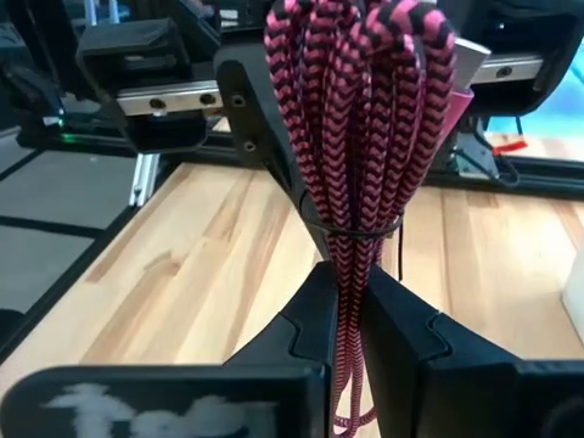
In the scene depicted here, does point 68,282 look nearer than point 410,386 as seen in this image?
No

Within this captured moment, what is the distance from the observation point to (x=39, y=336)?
0.361 m

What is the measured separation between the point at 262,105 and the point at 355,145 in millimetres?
62

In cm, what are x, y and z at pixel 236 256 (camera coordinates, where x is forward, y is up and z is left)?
(43.2, -4.0, 5.9)

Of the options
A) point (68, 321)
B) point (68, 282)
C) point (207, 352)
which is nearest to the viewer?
point (207, 352)

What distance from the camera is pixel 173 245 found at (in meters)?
0.451

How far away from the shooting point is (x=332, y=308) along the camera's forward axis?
0.256 feet

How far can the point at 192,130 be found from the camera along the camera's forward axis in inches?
7.10

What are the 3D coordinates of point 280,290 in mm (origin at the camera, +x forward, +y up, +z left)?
(391, -70, 11)

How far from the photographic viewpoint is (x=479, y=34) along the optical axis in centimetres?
14.8

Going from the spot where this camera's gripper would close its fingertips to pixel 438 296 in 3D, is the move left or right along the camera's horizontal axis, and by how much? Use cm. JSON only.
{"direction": "right", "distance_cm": 12.4}

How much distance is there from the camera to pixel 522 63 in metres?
0.150

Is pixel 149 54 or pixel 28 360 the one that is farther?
pixel 28 360

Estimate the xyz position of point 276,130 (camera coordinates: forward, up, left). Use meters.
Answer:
(0.137, 0.030, 0.005)

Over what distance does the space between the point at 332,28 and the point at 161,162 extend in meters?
0.528

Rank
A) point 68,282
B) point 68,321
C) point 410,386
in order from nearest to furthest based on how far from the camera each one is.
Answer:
point 410,386 < point 68,321 < point 68,282

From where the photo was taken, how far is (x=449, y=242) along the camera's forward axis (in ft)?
1.413

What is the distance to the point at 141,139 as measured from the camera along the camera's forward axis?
17.6 centimetres

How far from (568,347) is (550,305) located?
4.5 centimetres

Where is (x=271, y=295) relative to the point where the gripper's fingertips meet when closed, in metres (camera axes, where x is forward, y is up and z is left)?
(0.277, -0.055, 0.036)

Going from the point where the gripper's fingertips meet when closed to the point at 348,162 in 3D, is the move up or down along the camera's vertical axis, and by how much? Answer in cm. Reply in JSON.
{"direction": "up", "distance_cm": 3.0}

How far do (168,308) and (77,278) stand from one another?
0.366ft

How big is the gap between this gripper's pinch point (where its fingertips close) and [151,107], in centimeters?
11.1

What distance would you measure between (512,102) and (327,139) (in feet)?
0.439

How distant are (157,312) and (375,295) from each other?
1.088 feet

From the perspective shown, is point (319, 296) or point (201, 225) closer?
point (319, 296)

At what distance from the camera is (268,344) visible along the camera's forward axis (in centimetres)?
6.4
